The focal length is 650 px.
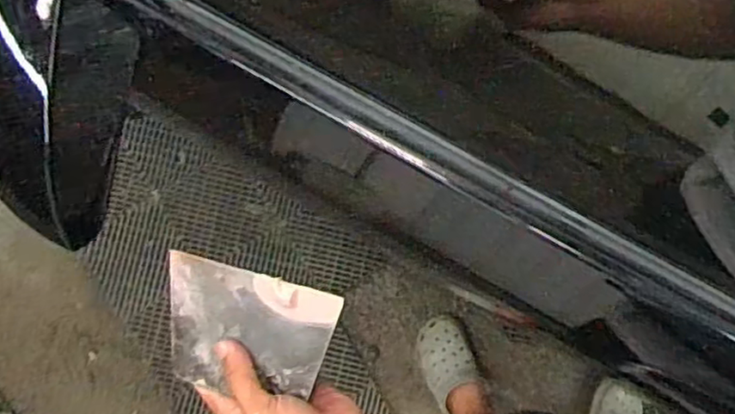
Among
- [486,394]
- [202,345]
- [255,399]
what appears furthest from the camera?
[486,394]

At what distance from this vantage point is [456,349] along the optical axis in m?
1.404

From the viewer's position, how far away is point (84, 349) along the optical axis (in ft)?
4.808

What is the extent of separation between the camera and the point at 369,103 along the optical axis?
534mm

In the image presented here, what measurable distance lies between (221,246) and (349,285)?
0.966 feet

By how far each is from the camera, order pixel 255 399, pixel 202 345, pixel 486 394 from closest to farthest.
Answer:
1. pixel 255 399
2. pixel 202 345
3. pixel 486 394

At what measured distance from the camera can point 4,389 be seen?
1446mm

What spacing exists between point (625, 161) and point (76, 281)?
1180 mm

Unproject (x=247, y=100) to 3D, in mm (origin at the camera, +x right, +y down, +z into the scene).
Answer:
(-271, -241, 1489)

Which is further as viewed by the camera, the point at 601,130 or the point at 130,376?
the point at 130,376

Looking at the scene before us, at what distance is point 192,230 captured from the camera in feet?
4.744

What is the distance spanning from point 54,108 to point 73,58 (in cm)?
4.1

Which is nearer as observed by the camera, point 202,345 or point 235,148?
point 202,345

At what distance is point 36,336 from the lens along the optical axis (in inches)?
57.25

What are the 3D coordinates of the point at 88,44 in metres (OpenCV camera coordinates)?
(-0.201, -0.117, 0.482)

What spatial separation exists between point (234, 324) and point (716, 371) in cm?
47.8

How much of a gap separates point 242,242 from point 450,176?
96.8 centimetres

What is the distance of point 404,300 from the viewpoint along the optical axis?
1465 mm

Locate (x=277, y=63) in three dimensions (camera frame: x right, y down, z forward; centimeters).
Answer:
(-7.6, -12.1, 55.6)

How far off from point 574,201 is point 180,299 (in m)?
0.473

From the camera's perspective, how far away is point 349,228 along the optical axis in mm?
1469

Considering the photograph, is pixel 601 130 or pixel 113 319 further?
pixel 113 319

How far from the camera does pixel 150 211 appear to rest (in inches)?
56.34
